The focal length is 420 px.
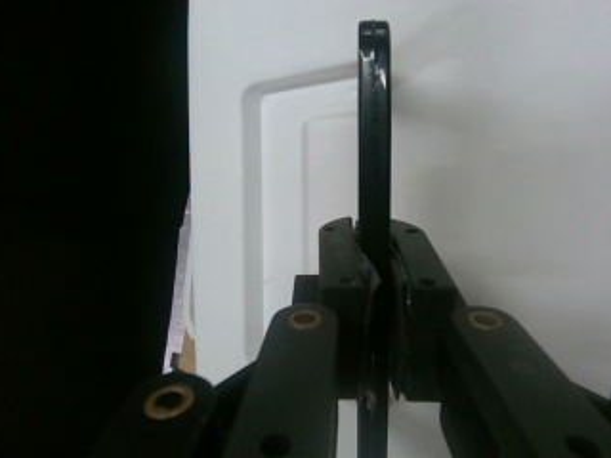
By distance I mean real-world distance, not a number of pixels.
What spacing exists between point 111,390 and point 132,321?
181 millimetres

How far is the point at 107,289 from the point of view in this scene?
43.11 inches

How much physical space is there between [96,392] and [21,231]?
0.440 metres

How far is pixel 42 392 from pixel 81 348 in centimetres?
11.9

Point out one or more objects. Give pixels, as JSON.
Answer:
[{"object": "handle", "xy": [371, 124]}, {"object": "lid", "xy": [547, 144]}]

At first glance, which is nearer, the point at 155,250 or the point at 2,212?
the point at 2,212

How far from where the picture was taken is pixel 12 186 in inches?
37.26

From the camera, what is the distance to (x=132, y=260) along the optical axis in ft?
3.698

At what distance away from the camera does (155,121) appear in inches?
43.21

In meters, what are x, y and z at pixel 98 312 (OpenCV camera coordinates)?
(-0.523, 0.211, 1.083)

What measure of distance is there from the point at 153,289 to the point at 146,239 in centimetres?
14.1

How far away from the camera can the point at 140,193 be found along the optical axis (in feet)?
3.665

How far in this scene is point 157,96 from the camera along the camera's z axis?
108.3 centimetres

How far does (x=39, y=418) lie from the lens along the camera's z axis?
3.313 feet

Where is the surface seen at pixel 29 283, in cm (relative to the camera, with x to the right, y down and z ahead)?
(-63.2, 12.5, 98.9)

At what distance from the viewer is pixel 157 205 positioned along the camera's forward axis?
115.1 centimetres
